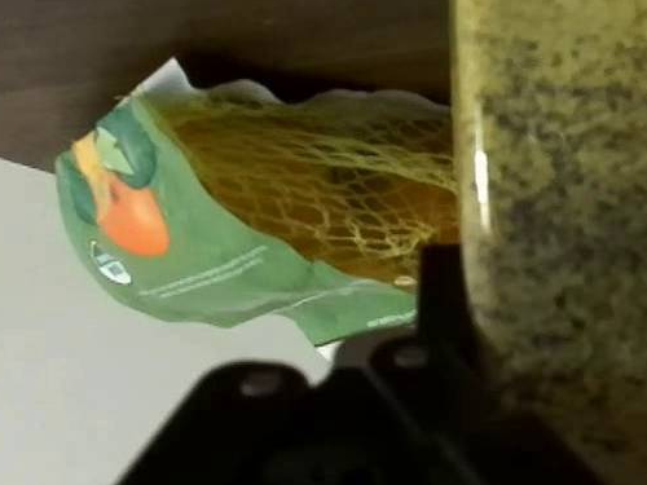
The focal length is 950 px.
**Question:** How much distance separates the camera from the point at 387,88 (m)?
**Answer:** 0.267 metres.

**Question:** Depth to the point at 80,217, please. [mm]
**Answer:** Looks like 298 millimetres.

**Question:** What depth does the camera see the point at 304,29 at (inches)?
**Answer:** Depth: 8.8 inches.

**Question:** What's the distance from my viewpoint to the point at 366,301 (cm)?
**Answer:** The depth is 29.7 centimetres.

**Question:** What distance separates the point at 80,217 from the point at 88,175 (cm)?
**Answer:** I get 1.9 centimetres.

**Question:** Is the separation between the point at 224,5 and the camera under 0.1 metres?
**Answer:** no

